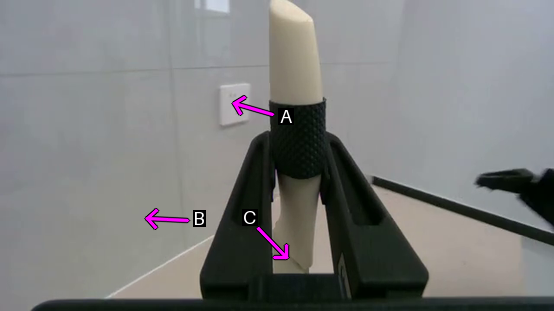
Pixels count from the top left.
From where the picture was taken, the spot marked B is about 52.6 centimeters away.
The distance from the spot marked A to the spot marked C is 50.3 centimeters.
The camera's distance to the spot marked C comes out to 12.0 centimeters.
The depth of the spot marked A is 58.8 centimeters.
